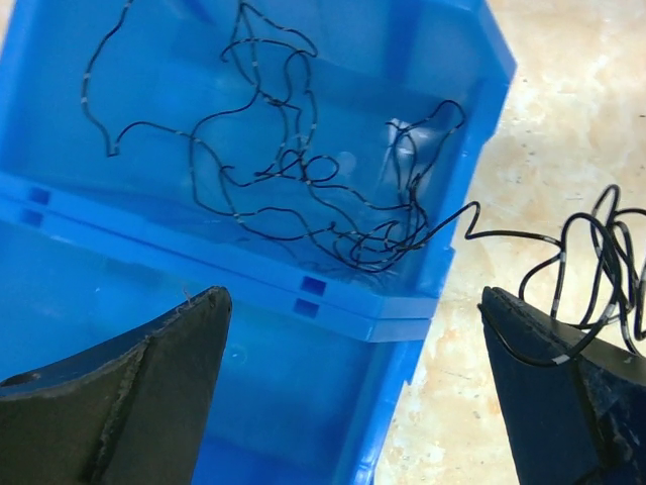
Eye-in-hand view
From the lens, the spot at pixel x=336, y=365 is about 12.1 in away.
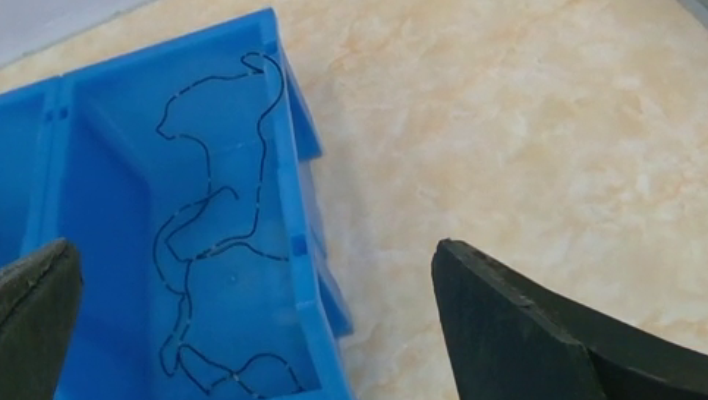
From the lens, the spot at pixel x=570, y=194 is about 16.3 in away.
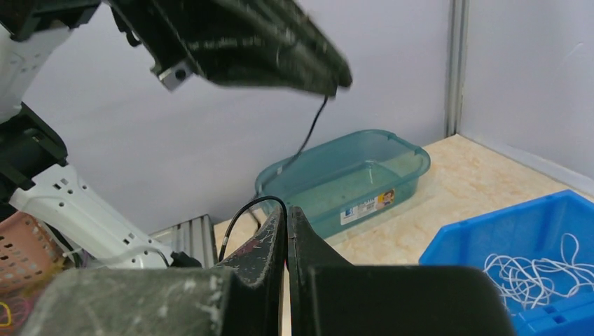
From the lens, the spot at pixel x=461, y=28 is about 28.8 in away.
